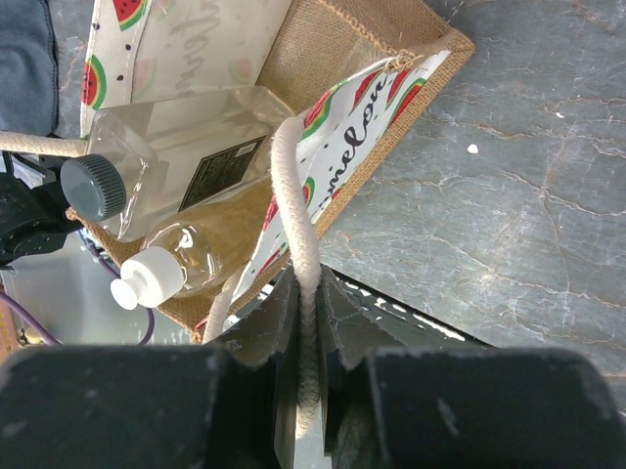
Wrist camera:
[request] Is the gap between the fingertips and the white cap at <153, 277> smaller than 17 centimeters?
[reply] yes
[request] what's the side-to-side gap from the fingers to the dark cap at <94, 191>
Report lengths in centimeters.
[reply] About 10.9 centimeters to the left.
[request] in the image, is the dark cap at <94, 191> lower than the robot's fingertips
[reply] No.
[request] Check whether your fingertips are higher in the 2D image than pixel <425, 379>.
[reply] Yes.
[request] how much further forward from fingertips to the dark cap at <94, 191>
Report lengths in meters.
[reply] Around 0.059 meters to go.
